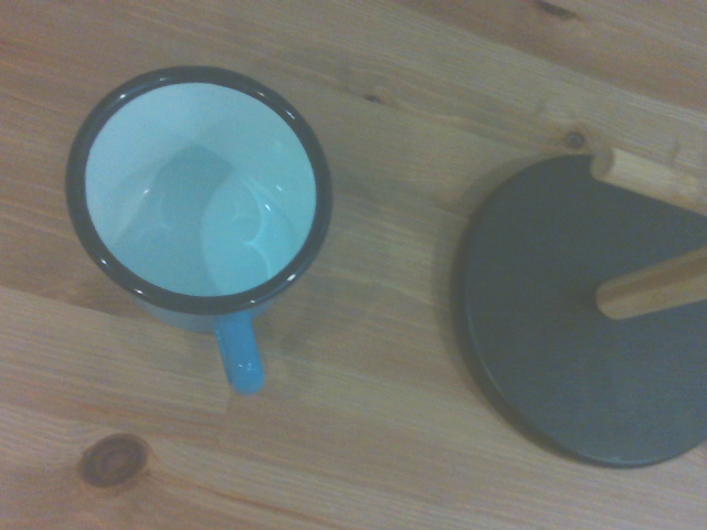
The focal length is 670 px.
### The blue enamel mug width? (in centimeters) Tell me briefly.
It measures about 9.2 centimetres.

